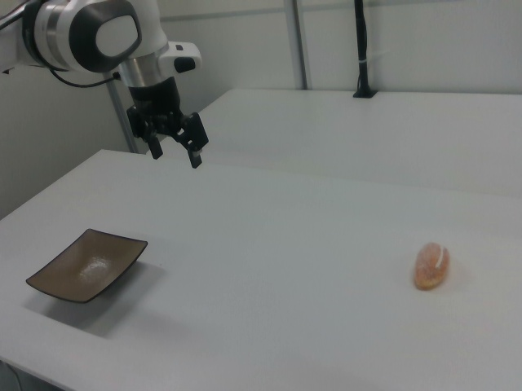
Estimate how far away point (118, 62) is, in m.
0.682
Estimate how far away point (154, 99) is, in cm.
78.6
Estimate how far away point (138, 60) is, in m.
0.737
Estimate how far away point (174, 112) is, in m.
0.813
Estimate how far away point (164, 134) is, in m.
0.857
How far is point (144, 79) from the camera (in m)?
0.756
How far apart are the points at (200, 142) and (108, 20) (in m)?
0.255
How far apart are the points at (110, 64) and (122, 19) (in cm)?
6.2
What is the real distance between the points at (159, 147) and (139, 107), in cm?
12.7
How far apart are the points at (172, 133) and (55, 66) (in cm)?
21.1
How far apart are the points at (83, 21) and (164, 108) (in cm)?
20.0
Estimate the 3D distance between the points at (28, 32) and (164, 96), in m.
0.210
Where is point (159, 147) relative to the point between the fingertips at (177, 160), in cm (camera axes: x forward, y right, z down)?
1.5, -3.6, -2.5
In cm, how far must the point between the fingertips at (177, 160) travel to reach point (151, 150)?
5.2
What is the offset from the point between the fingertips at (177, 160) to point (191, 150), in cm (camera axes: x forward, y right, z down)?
-5.9, 3.4, -1.4
